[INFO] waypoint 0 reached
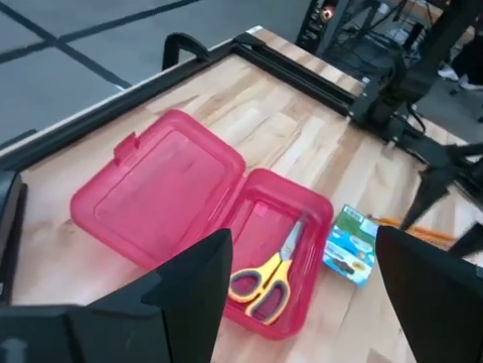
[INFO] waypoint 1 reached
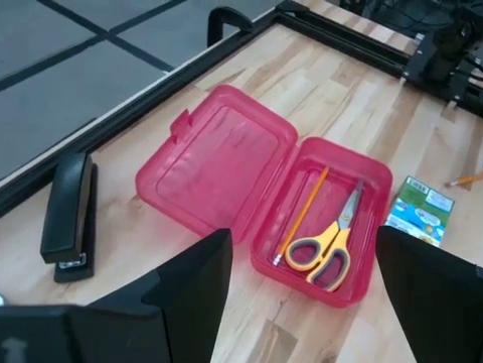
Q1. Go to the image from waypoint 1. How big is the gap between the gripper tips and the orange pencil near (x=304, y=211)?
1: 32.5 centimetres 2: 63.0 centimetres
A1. 1

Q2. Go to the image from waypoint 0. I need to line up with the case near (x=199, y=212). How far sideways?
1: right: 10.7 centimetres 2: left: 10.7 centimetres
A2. 2

